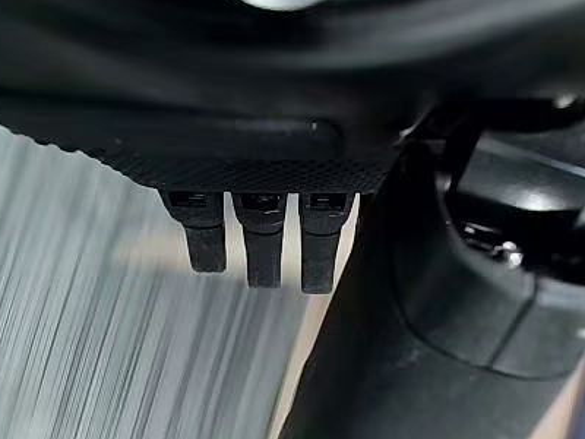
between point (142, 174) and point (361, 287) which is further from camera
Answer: point (142, 174)
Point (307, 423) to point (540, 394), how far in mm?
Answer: ~39mm
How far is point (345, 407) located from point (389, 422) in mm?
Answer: ~8mm
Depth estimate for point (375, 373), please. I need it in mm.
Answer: ~62mm
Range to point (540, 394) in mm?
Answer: ~59mm
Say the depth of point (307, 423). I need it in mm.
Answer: ~77mm
